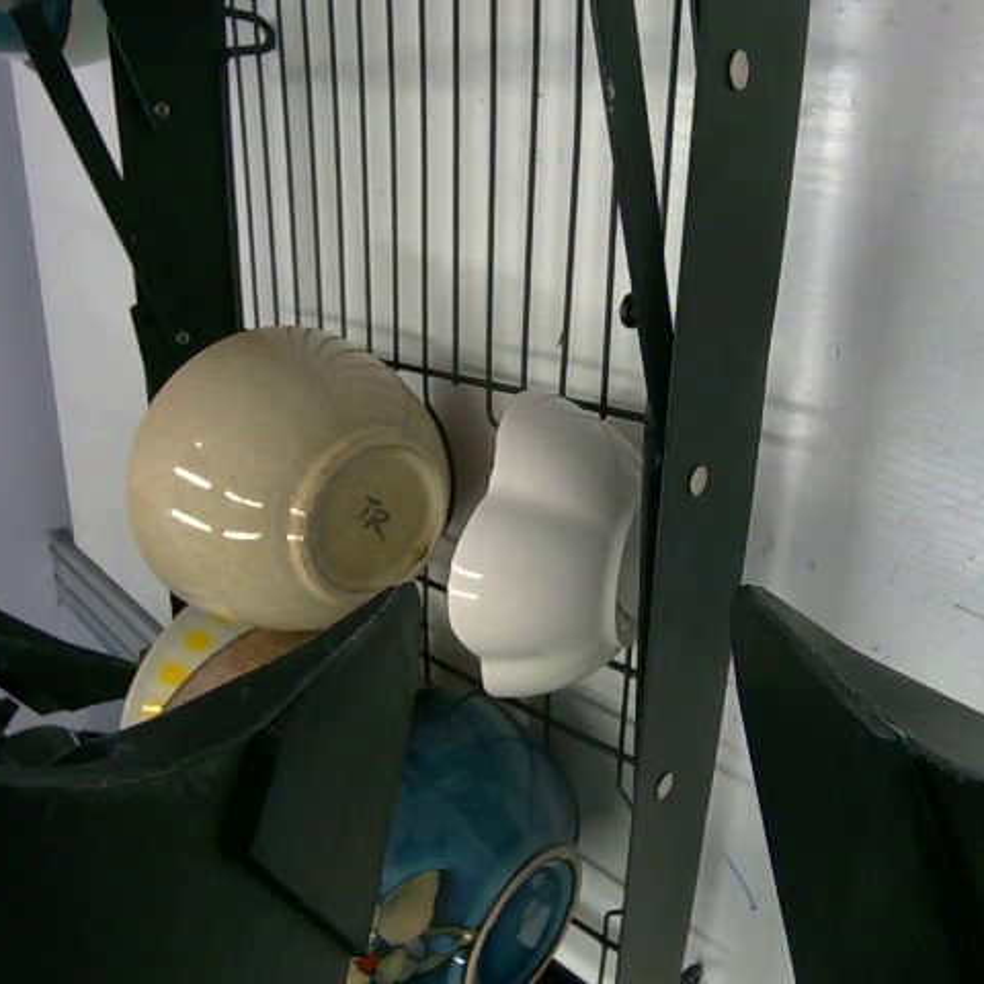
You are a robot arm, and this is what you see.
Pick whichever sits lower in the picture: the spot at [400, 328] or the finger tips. the finger tips
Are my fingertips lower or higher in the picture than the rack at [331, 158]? lower
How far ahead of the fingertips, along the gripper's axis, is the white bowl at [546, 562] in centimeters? 4.8
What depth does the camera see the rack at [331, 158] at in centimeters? 34.8
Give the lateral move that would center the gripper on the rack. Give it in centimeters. 10.8 to the left
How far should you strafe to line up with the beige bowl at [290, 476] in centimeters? 9.1 to the left
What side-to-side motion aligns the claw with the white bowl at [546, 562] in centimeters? 0.9 to the left
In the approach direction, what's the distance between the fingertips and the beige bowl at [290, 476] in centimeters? 8.6
